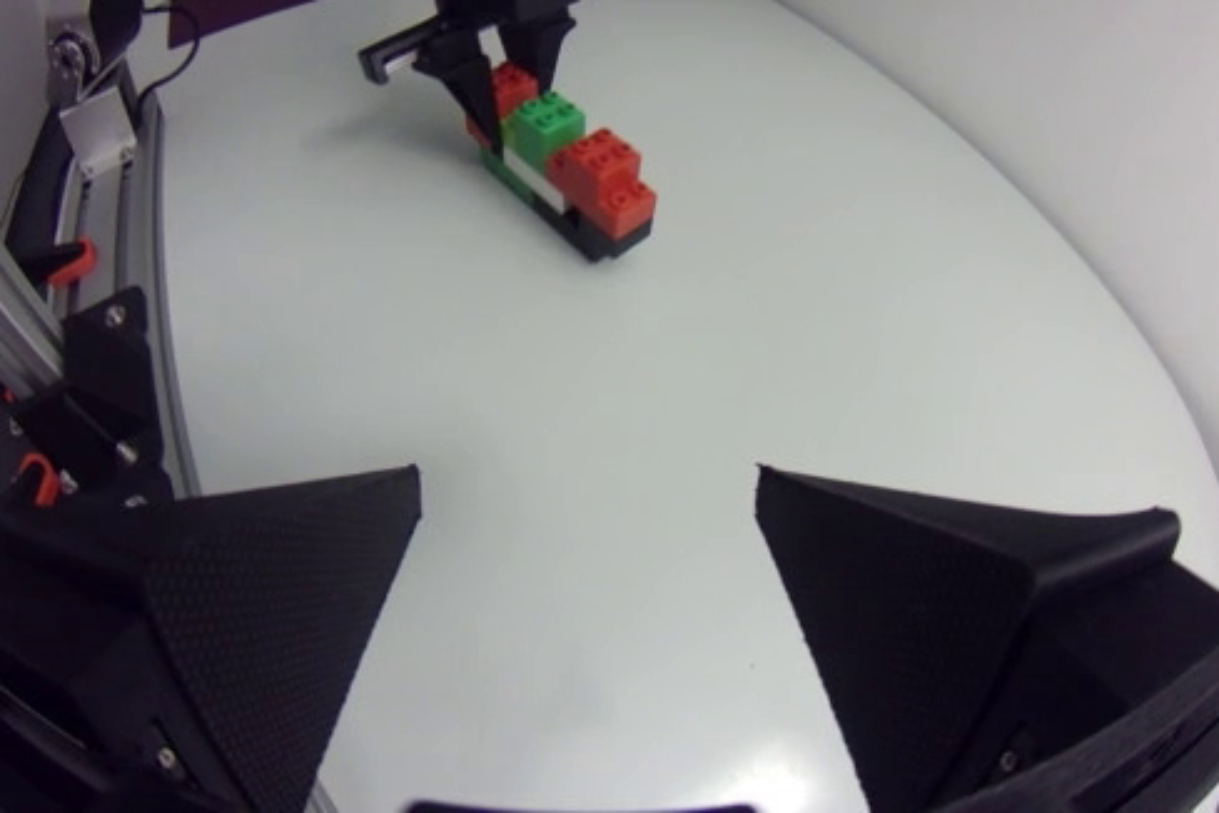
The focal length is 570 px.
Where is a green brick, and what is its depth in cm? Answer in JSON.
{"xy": [544, 123], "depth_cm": 31.2}
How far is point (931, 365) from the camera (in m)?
0.36
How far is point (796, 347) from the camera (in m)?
0.35
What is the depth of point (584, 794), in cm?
18.7
